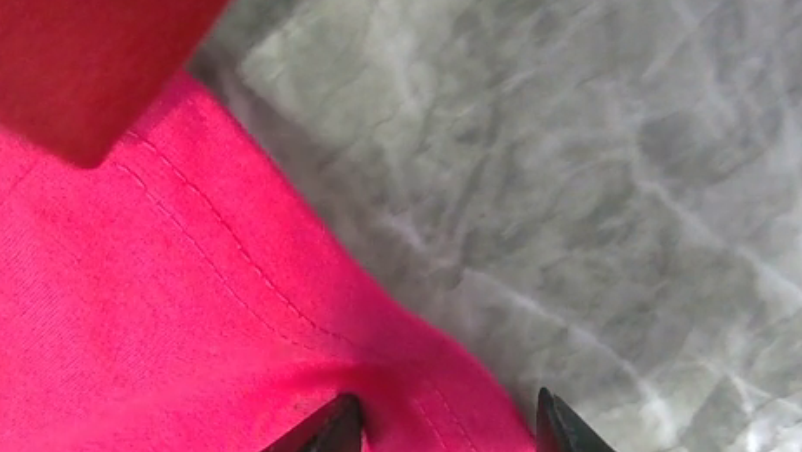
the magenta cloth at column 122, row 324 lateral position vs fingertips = left by 65 millimeters
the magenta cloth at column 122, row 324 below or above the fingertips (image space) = above
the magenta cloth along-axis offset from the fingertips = 6 millimeters
